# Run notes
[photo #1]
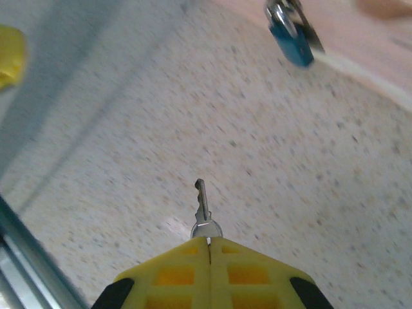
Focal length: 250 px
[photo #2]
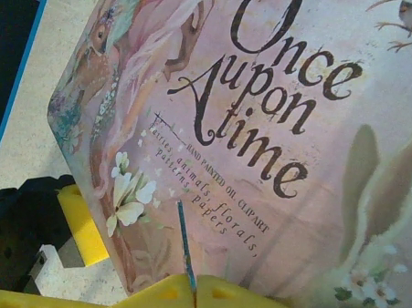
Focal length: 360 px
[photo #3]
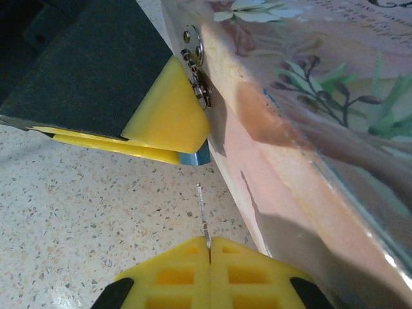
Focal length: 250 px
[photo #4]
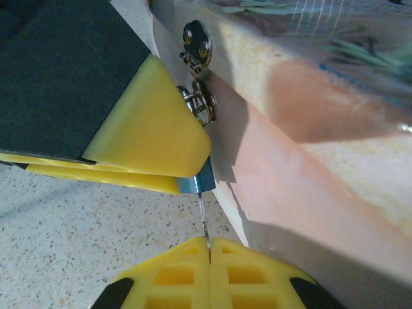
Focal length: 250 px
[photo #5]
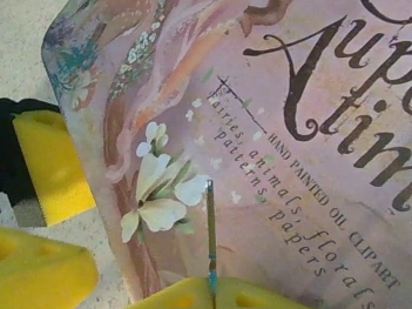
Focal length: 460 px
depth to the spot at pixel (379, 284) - 9 cm
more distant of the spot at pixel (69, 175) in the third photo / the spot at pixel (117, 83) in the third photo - The spot at pixel (69, 175) in the third photo
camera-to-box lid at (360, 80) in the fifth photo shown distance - 10 cm
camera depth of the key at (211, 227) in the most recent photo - 11 cm
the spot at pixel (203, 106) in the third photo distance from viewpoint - 12 cm
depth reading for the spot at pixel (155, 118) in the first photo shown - 22 cm
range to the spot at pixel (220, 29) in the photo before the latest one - 7 cm
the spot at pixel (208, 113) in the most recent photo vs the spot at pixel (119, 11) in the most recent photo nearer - The spot at pixel (208, 113) in the most recent photo
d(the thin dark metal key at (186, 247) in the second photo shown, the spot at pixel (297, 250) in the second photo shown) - 4 cm
